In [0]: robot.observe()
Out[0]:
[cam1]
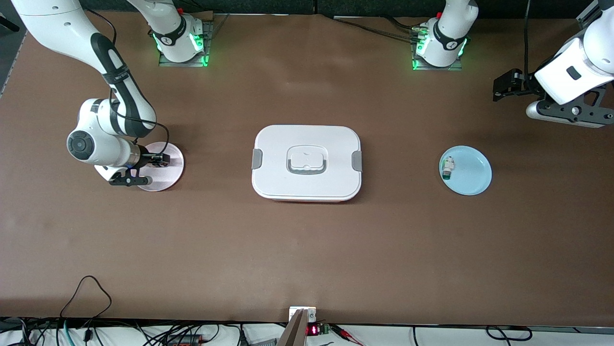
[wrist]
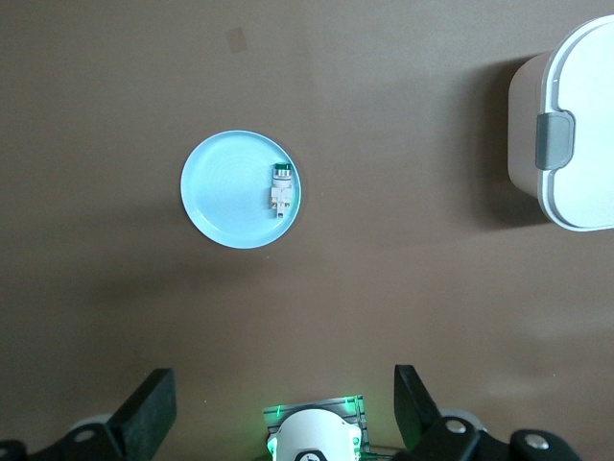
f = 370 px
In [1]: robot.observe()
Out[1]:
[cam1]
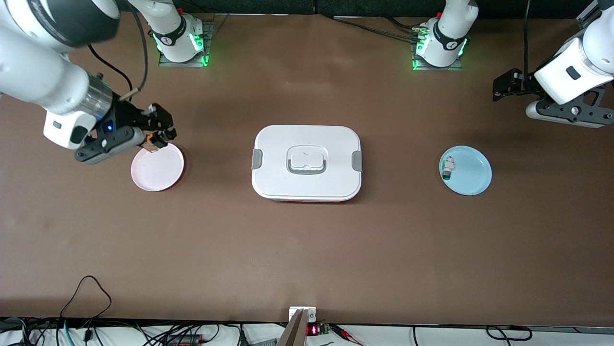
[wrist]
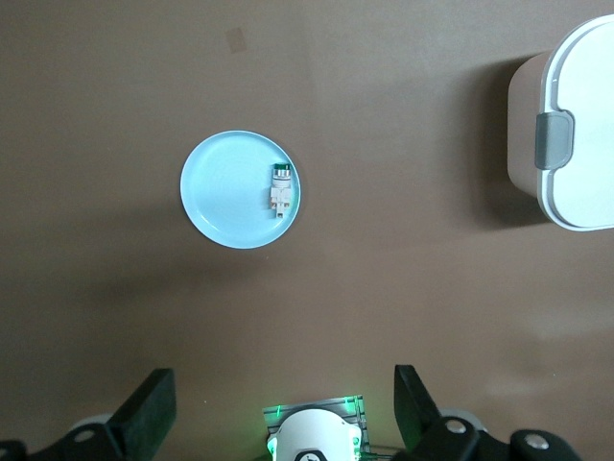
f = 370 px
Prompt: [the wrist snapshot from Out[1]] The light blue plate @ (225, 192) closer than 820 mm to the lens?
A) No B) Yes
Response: B) Yes

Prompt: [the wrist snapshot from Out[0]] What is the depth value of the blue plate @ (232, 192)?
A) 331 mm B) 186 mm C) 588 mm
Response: C) 588 mm

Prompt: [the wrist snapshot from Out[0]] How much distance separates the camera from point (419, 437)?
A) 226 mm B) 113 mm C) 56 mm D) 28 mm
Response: B) 113 mm

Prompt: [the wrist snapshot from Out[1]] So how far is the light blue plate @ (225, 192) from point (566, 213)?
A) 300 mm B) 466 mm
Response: B) 466 mm

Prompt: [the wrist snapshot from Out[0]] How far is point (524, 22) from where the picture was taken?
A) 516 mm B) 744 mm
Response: A) 516 mm

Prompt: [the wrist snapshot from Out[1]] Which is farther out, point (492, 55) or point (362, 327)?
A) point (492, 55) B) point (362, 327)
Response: B) point (362, 327)

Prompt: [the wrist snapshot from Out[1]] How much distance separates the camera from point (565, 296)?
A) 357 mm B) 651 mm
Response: B) 651 mm

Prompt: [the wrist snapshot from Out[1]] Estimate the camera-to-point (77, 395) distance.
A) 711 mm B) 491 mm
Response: A) 711 mm

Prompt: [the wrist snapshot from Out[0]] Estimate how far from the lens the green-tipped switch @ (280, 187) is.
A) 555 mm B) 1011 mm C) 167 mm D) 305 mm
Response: A) 555 mm

